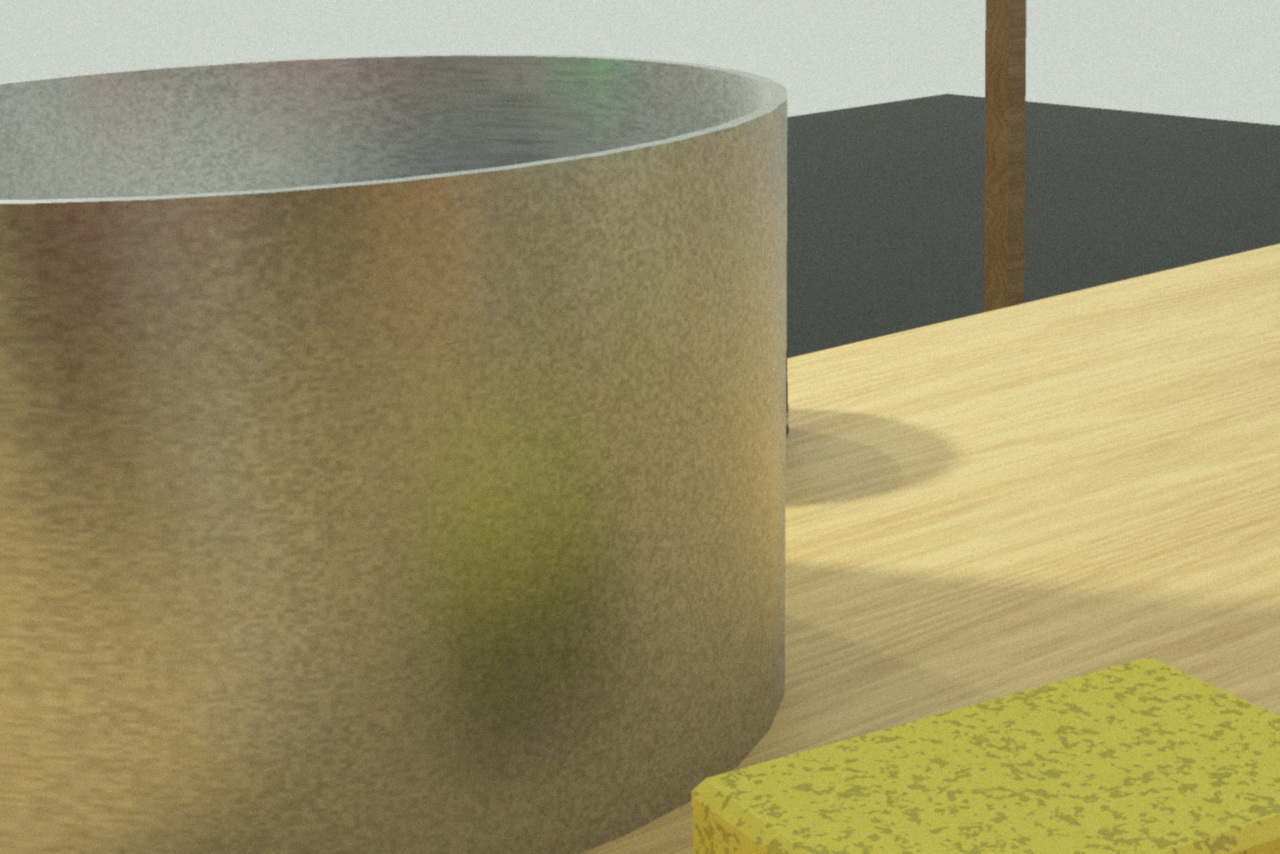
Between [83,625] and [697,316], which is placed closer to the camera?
[83,625]

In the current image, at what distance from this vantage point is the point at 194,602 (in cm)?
31.7

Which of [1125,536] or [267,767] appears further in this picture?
[1125,536]

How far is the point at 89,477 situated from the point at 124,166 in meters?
0.187

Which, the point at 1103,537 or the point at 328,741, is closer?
the point at 328,741

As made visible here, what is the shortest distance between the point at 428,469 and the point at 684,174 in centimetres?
6.3

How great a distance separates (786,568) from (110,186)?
0.176 meters

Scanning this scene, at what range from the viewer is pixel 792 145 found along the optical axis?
5616 mm

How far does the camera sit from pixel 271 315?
306 millimetres

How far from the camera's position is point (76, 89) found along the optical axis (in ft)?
1.556

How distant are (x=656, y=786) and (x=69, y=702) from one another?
9.9 centimetres

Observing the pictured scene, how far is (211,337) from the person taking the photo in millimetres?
306

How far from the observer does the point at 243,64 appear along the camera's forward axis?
48.7 centimetres

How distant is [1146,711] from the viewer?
0.313 m

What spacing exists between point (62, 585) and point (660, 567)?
0.096 metres

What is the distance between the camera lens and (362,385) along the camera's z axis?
313 millimetres

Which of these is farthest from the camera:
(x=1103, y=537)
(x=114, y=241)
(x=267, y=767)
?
(x=1103, y=537)

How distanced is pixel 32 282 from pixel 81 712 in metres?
0.067

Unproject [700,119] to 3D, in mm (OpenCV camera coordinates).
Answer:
(13, -64, 442)

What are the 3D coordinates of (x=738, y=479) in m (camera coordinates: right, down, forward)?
(0.017, 0.009, 0.367)

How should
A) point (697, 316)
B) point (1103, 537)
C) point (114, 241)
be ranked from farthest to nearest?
point (1103, 537) → point (697, 316) → point (114, 241)

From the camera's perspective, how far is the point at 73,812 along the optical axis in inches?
12.98

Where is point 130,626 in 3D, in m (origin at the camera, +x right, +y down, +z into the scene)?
(-0.076, 0.030, 0.319)
